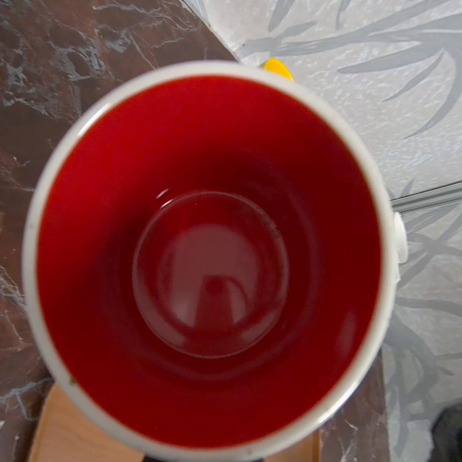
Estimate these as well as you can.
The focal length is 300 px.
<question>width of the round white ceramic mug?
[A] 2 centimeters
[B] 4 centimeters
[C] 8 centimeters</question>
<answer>[C]</answer>
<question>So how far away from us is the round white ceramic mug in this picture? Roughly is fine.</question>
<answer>6 centimeters</answer>
